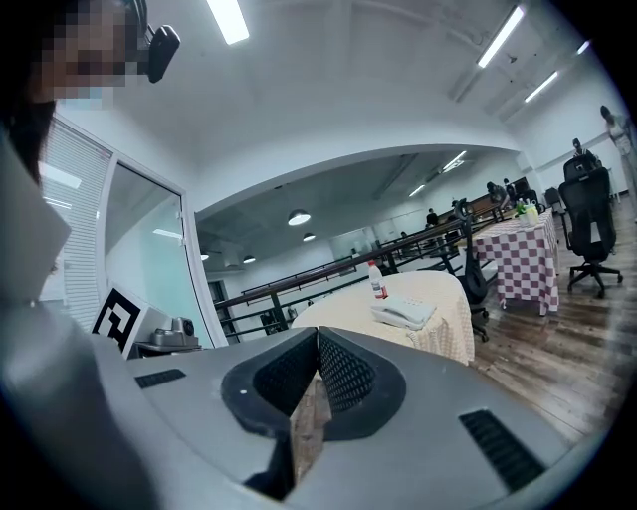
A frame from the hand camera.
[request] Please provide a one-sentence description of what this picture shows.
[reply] The picture shows a wide-angle view of a bright indoor workspace with cloth-covered tables, black furniture, a dark railing and a wooden floor, with a dark gripper in the foreground and a person partly visible at the left.
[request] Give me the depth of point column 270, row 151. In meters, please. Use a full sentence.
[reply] The distance between the lens and point column 270, row 151 is 1.6 m.
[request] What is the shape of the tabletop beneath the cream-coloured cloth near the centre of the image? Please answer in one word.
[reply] Round
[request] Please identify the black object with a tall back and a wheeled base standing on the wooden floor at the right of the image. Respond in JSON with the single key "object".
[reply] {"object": "office chair"}
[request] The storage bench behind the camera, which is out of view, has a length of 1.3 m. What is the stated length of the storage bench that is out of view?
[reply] The storage bench is 1.3 m long.
